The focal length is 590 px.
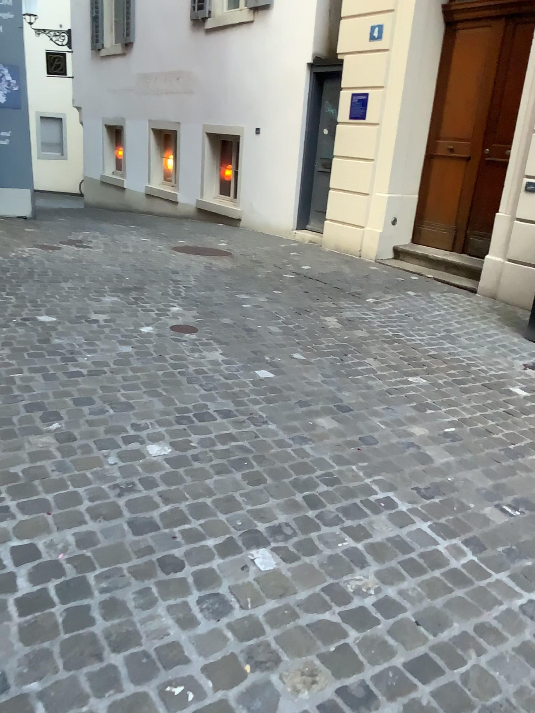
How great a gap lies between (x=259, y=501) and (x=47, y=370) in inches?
54.5

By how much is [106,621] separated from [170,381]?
158 centimetres

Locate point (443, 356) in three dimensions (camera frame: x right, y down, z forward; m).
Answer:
(1.20, 0.05, 4.02)

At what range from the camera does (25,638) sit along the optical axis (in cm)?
144

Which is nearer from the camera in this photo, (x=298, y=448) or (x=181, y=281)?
(x=298, y=448)

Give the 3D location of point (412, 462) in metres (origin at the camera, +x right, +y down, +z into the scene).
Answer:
(0.64, 0.50, 2.59)

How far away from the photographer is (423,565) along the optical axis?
191 cm

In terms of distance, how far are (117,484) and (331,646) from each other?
0.93m

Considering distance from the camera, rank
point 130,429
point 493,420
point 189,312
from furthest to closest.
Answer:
point 189,312, point 493,420, point 130,429

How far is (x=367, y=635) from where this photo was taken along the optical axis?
5.27 feet

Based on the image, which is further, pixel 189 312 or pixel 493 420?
pixel 189 312

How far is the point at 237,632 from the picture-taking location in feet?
5.10

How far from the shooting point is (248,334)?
3.90 meters

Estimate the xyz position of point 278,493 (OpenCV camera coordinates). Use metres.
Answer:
(0.05, 0.54, 2.20)

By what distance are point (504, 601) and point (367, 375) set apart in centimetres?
179

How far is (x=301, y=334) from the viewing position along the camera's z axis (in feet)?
13.4

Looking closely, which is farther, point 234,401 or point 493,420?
point 493,420

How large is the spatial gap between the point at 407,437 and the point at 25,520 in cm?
172

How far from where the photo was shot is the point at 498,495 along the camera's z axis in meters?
2.40

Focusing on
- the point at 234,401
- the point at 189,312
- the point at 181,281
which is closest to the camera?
the point at 234,401

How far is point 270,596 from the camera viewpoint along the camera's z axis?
5.55 ft

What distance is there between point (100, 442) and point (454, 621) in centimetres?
142

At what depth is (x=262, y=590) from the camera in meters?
1.71
